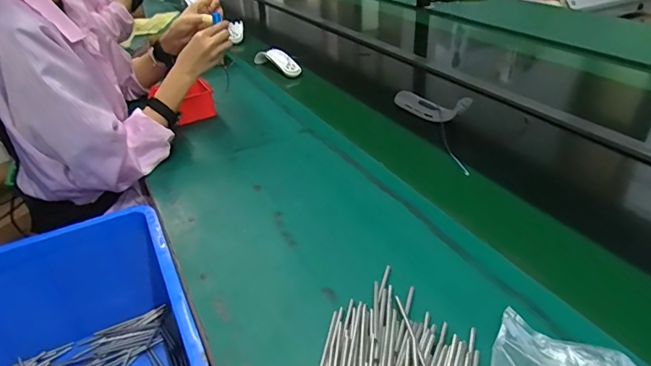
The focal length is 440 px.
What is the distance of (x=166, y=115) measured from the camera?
2.800ft

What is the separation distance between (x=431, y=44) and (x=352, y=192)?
1.649 meters

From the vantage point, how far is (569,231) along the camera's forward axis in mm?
741

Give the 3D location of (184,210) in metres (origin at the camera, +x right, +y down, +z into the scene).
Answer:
(-0.233, 0.046, 0.729)

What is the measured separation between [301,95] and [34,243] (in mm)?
725

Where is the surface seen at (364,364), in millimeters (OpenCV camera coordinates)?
(40, 190, 460)

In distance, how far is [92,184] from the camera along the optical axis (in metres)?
0.818

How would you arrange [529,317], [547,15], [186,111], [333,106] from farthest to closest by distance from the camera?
[547,15]
[333,106]
[186,111]
[529,317]

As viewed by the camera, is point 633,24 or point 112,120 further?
point 633,24

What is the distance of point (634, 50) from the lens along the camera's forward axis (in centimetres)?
229.5

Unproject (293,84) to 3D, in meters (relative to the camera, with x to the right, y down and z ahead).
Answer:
(-0.091, -0.279, 1.245)

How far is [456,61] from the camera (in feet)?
7.634

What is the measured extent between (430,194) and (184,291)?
45.9 cm

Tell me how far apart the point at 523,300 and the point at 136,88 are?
39.16 inches

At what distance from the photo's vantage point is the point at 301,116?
38.33 inches

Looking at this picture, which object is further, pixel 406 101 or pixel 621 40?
pixel 621 40

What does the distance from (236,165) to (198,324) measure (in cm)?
36.6

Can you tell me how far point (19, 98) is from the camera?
0.684 m

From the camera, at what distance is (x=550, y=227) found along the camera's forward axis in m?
0.748

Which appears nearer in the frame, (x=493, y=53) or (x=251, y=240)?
(x=251, y=240)

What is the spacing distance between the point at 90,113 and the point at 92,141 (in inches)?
1.79

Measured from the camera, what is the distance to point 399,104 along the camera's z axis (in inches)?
40.11

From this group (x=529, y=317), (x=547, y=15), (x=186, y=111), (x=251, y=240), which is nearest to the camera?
(x=529, y=317)
